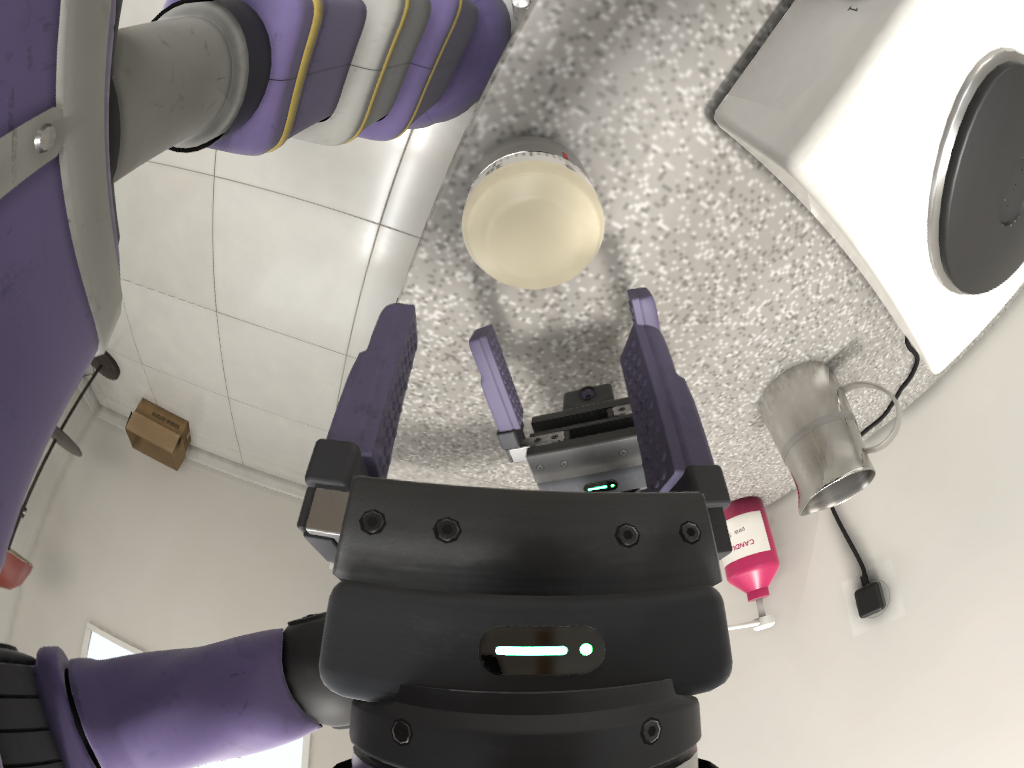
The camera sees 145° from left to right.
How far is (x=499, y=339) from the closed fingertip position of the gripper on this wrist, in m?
0.154

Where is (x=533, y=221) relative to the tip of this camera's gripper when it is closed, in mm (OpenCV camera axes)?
(5, -48, 23)

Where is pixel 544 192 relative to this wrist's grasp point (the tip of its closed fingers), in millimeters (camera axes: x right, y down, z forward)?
(9, -57, 14)

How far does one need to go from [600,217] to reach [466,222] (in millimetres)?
56

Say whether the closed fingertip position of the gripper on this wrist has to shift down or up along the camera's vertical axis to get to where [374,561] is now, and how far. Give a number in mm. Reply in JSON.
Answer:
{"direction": "down", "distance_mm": 46}

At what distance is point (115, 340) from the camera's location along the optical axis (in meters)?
1.397

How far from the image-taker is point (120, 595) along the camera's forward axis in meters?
1.318

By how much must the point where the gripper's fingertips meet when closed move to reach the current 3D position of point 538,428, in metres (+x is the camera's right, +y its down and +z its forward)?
(0.012, 0.043, 0.106)

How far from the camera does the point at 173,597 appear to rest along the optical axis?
1523 millimetres

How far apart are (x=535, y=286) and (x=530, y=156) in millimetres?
59

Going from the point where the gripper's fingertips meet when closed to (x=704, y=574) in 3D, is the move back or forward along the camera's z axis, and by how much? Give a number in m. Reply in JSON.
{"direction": "back", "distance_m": 0.068}

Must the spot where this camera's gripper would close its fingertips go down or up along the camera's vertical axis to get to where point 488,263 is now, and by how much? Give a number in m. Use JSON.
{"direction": "up", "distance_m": 0.035}

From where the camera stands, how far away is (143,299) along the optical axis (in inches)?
48.43

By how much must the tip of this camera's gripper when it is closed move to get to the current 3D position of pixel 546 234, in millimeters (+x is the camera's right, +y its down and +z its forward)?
(10, -44, 27)

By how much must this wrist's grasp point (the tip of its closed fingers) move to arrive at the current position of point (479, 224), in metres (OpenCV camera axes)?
(-0.017, -0.048, 0.026)

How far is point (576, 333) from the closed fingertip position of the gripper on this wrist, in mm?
154

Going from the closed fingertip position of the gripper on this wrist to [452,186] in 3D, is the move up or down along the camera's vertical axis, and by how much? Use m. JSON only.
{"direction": "up", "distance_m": 0.090}

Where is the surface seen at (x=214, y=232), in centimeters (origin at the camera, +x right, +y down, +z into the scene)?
(-102.5, -52.2, 105.7)

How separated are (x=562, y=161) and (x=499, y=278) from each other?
5.9 centimetres

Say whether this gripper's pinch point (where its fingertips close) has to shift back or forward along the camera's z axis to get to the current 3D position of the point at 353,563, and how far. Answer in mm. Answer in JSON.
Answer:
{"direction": "back", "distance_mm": 71}
